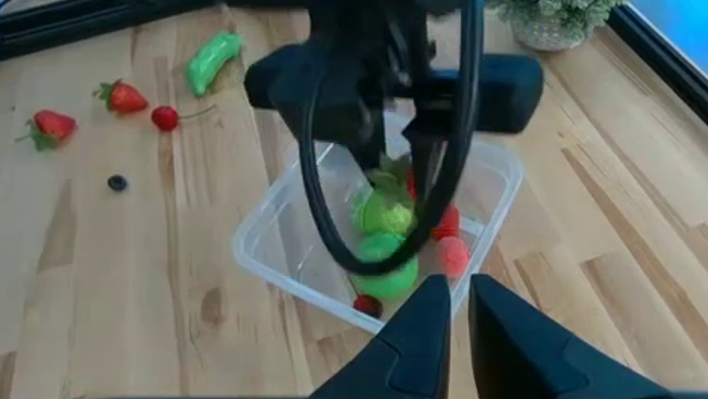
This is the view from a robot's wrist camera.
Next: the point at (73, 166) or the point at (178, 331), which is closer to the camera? The point at (178, 331)
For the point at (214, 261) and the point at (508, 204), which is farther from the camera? The point at (214, 261)
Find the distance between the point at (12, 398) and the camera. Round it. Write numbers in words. Forty centimetres
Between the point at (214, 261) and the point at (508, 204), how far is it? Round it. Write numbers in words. Twenty-six centimetres
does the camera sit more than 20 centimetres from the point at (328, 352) Yes
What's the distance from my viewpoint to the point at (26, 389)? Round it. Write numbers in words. Forty centimetres
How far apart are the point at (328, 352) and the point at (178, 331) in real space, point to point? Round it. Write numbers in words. Thirteen centimetres
